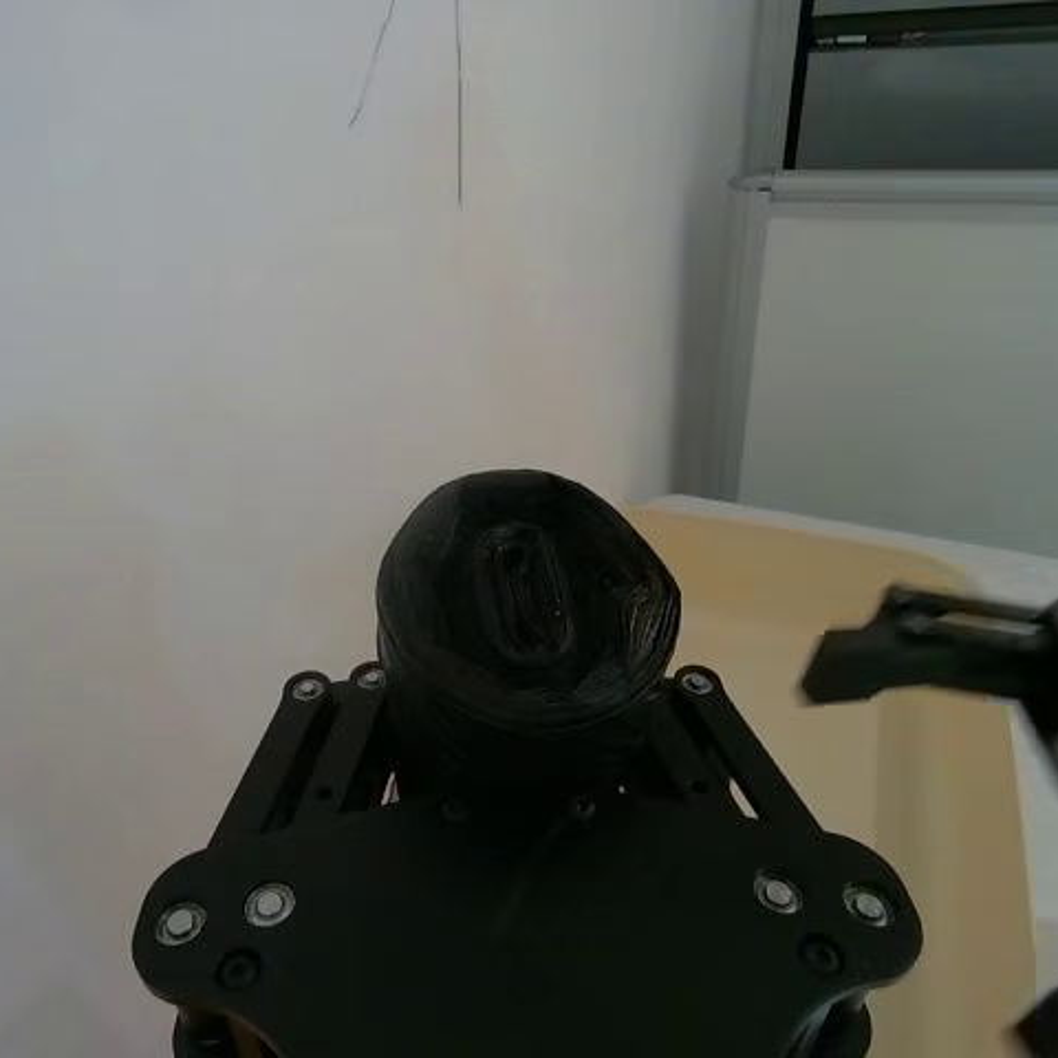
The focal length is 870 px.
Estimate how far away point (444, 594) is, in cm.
13.0
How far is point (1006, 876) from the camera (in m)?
0.358
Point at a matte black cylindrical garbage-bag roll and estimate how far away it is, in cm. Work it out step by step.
Pixel: (527, 607)
Opposite edges: (529, 472), (529, 790)
Apparent size = 790 - 472 = 318 px
Physical size ≈ 5.0 cm
Depth = focal length × physical size / apparent size = 870 × 5.0 / 318 = 13.7 cm
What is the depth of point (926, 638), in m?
0.214
